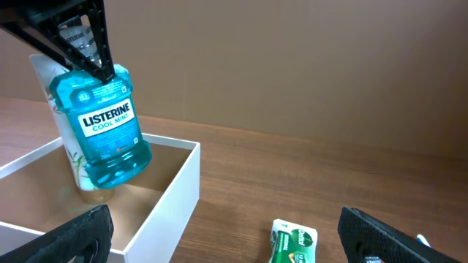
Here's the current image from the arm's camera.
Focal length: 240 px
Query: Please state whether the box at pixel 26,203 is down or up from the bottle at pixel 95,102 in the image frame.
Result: Down
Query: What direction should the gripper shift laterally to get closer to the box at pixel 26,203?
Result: Left
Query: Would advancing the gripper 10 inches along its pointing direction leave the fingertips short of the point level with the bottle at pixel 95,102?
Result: No
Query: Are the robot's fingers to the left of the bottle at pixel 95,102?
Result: No
